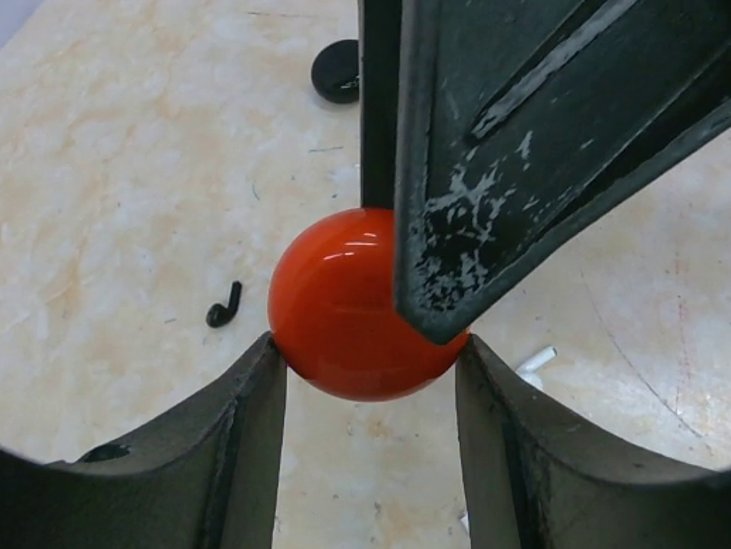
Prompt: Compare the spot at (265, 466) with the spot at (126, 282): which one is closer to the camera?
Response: The spot at (265, 466)

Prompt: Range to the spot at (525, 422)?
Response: 9.0 cm

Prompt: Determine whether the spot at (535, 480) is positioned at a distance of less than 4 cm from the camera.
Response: No

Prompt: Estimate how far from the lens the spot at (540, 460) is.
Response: 7.5 cm

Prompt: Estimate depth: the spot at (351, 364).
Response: 12.6 cm

